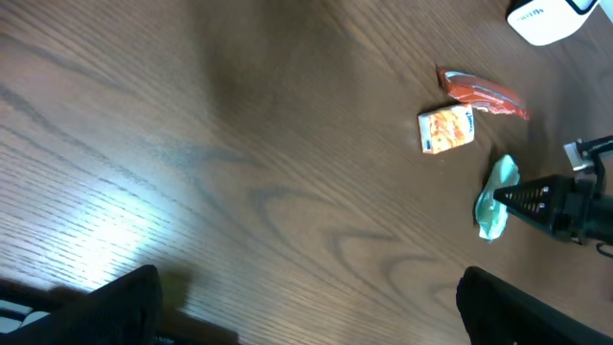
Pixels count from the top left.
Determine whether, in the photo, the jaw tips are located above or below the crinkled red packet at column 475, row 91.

below

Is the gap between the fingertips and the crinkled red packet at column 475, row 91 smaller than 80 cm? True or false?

true

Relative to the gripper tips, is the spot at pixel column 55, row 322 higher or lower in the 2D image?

lower

